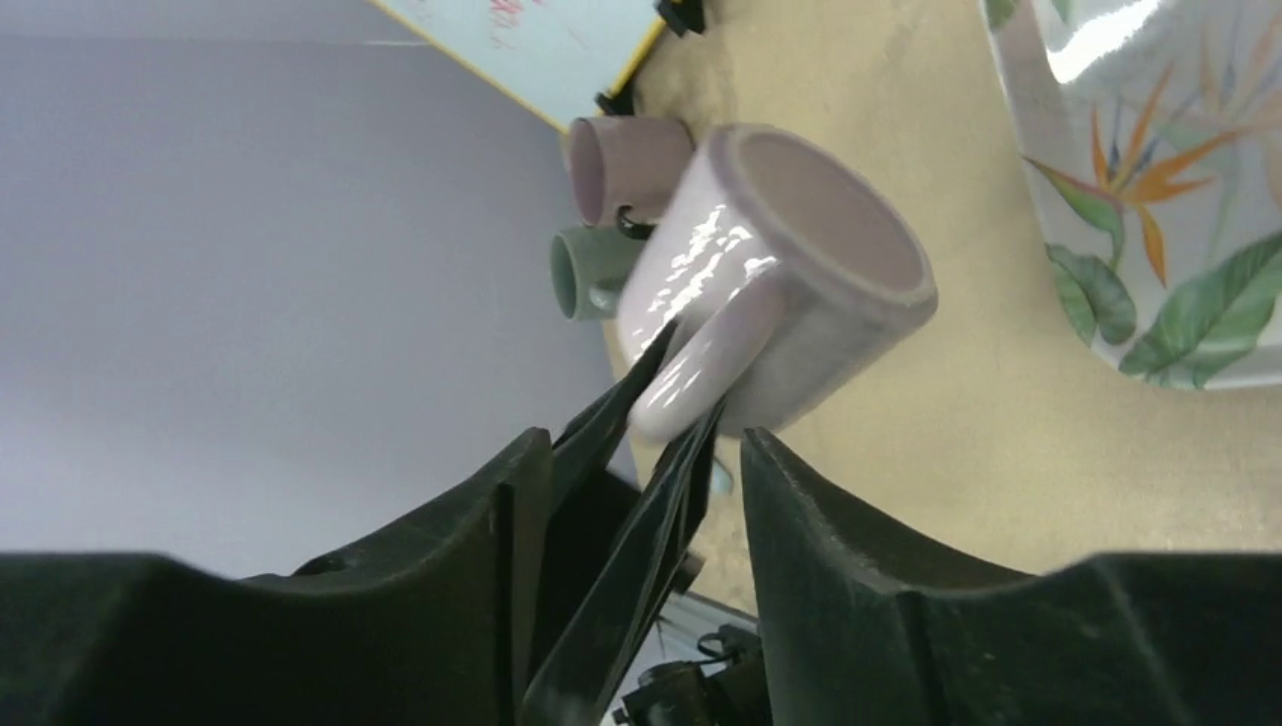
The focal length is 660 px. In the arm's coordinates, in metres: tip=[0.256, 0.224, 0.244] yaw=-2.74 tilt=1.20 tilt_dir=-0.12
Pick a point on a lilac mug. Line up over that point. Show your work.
Lilac mug: pixel (785, 265)
Going straight down, the gripper lands at: (1217, 312)
Error right in the picture ≈ -0.040 m
Error up in the picture ≈ 0.024 m
Picture right, in the arm's axes = (cos(yaw), sin(yaw)) = (cos(-2.74), sin(-2.74)) = (-0.920, -0.391)
Picture up, in the arm's axes = (-sin(yaw), cos(yaw)) = (0.391, -0.920)
Move = error right × picture right + error up × picture up = -0.040 × (-0.920, -0.391) + 0.024 × (0.391, -0.920) = (0.046, -0.006) m
Goal = tip + move = (0.256, 0.224) + (0.046, -0.006) = (0.302, 0.218) m
Length of the move = √(0.046² + (-0.006)²) = 0.046 m
Lined up already (within 0.02 m)? 0.046 ≥ 0.02, so no
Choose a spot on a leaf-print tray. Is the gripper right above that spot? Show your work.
Leaf-print tray: pixel (1142, 79)
Going straight down, the gripper lands at: (1217, 312)
Error right in the picture ≈ -0.045 m
Error up in the picture ≈ 0.078 m
Picture right, in the arm's axes = (cos(yaw), sin(yaw)) = (cos(-2.74), sin(-2.74)) = (-0.920, -0.391)
Picture up, in the arm's axes = (-sin(yaw), cos(yaw)) = (0.391, -0.920)
Move = error right × picture right + error up × picture up = -0.045 × (-0.920, -0.391) + 0.078 × (0.391, -0.920) = (0.072, -0.054) m
Goal = tip + move = (0.256, 0.224) + (0.072, -0.054) = (0.328, 0.170) m
Length of the move = √(0.072² + (-0.054)²) = 0.090 m
Lined up (within 0.02 m)? 0.090 ≥ 0.02, so no
